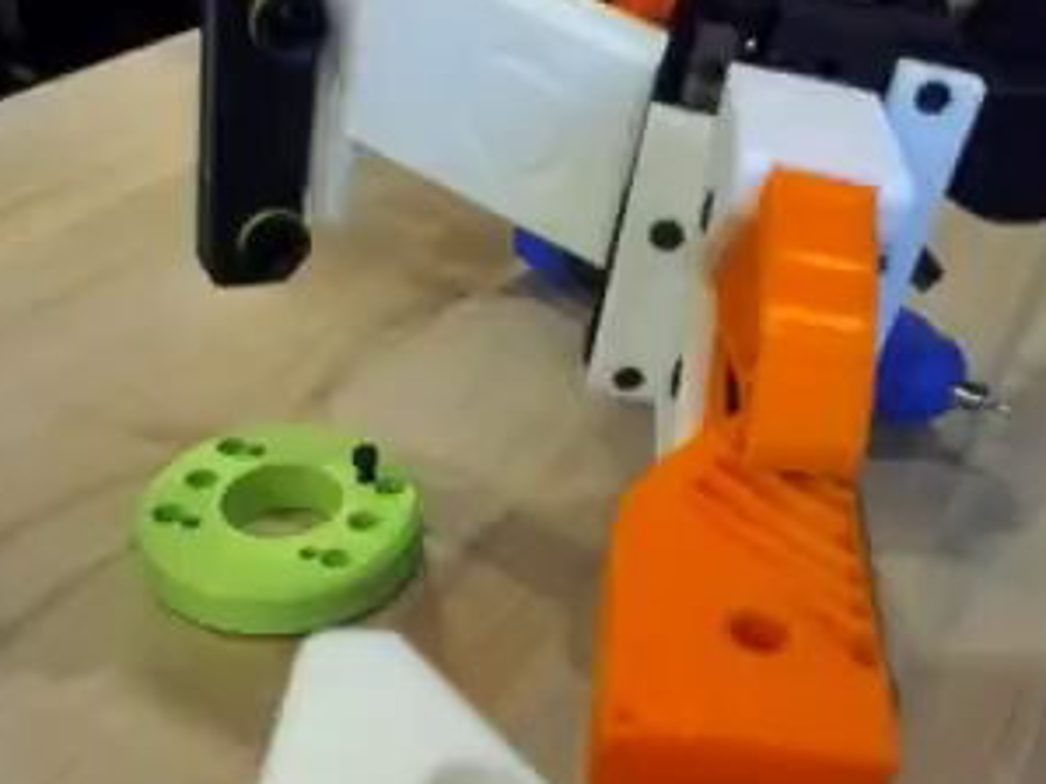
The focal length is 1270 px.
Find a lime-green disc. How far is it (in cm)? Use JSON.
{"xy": [278, 519], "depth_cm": 42.9}
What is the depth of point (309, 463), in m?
0.426
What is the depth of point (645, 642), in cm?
17.0
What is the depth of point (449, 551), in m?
0.429
